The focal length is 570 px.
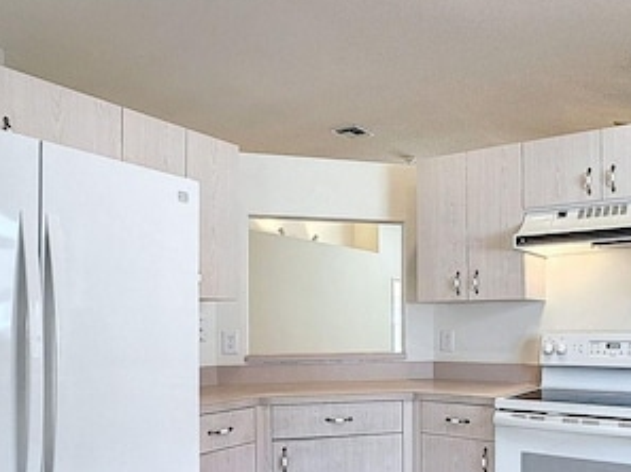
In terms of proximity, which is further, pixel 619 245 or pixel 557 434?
pixel 619 245

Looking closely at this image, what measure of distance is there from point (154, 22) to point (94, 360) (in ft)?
4.93

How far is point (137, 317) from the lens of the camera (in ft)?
6.66

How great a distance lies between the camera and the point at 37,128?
2.37 m

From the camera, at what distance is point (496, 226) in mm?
2817

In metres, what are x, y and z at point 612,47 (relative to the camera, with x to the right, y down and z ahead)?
(1.32, -0.83, 2.44)

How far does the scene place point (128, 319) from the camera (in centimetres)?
201

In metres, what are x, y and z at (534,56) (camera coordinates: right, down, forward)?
(1.02, -0.82, 2.62)

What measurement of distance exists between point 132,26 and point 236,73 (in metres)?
0.54

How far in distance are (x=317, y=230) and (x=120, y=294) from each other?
5.45ft

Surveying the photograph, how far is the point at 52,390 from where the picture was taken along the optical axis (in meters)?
1.80

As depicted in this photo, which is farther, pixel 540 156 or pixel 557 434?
pixel 540 156

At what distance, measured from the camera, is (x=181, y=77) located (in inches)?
130

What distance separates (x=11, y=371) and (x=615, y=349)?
2.32m

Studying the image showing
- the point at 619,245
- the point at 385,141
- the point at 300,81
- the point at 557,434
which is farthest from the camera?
the point at 385,141

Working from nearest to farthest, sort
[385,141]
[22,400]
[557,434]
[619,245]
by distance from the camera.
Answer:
1. [22,400]
2. [557,434]
3. [619,245]
4. [385,141]

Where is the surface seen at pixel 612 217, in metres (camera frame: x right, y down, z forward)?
(1.31, -0.09, 2.34)

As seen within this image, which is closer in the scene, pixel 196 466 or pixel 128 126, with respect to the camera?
pixel 196 466

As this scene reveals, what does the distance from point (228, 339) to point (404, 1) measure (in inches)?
74.5

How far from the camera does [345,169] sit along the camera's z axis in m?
3.42

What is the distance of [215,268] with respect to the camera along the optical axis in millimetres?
2840

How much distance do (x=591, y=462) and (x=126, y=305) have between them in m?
1.80

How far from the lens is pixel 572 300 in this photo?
9.15 ft
